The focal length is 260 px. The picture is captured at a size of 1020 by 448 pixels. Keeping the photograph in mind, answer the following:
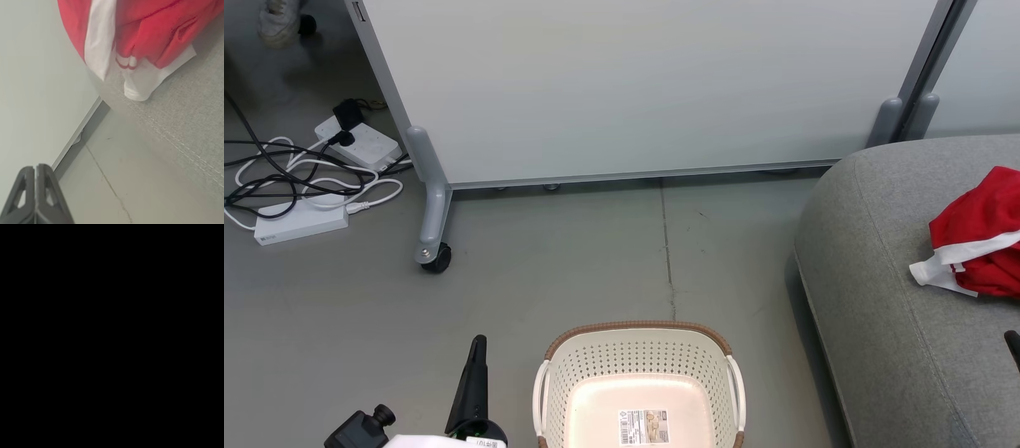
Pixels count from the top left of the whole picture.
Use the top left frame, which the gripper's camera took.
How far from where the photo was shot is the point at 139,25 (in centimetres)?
24.1

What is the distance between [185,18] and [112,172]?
0.604 m

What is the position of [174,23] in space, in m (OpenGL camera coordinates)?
(0.046, 0.069, -0.232)

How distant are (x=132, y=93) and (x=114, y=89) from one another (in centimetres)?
6.2

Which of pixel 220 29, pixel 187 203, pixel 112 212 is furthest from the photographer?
pixel 112 212

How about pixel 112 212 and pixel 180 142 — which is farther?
pixel 112 212

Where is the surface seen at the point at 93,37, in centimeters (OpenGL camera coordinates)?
(-1.6, 6.2, -22.8)

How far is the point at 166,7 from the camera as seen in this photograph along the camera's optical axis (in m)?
0.228

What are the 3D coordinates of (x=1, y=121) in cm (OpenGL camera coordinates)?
(-32.6, -2.7, -73.6)

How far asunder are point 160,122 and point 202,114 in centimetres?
4.0

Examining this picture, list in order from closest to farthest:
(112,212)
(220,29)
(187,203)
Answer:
(220,29) < (187,203) < (112,212)

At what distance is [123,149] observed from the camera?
782 mm

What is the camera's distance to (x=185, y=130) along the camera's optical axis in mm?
251

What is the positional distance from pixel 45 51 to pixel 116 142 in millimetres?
338

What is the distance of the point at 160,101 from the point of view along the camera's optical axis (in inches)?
10.75

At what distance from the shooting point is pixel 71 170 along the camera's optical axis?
92.8 cm

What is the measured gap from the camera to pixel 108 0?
0.731 ft

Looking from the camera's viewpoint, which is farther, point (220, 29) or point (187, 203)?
point (187, 203)

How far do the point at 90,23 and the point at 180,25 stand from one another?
71 millimetres

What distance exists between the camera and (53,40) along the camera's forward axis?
0.707 m

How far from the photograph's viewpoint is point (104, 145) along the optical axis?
854 mm

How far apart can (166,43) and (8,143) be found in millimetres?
668

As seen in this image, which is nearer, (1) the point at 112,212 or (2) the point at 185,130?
(2) the point at 185,130
